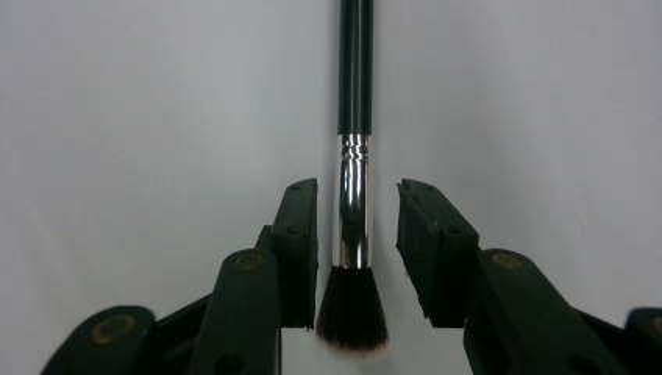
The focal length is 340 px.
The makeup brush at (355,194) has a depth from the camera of 96 mm.
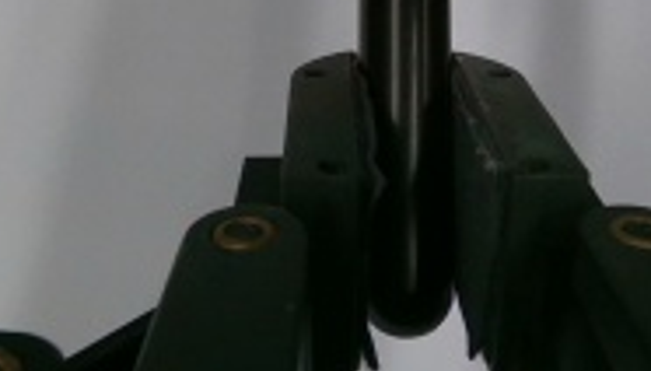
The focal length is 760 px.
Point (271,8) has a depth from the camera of 184 mm.
